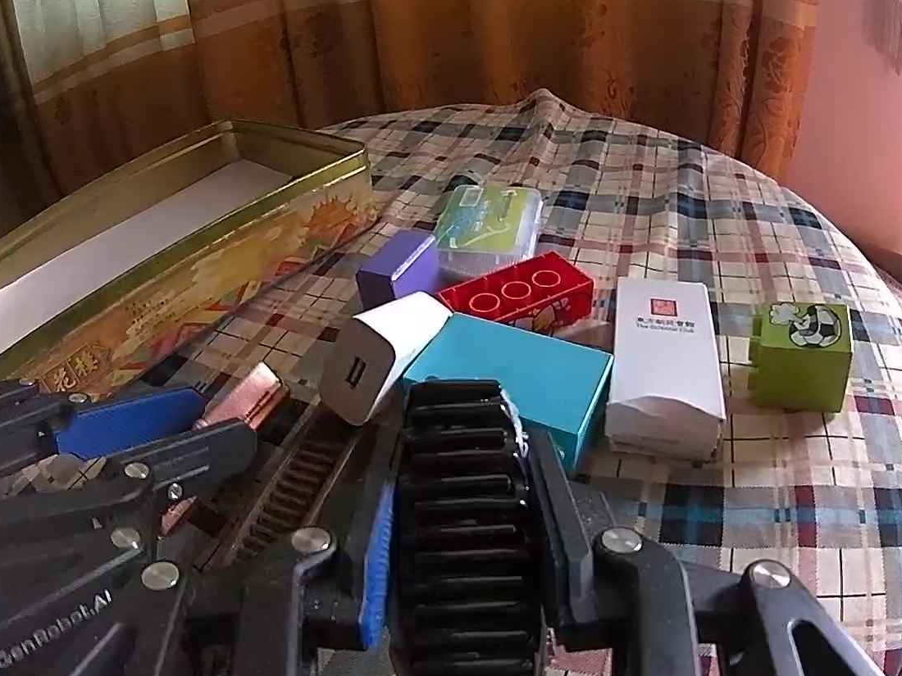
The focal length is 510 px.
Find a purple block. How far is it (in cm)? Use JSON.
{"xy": [406, 265], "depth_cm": 21.2}
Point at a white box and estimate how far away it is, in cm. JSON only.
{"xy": [666, 387], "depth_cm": 15.8}
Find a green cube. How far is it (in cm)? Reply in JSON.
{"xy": [798, 343], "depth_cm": 15.5}
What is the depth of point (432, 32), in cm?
67.3
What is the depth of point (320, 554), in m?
0.071
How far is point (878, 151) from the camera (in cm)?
59.6
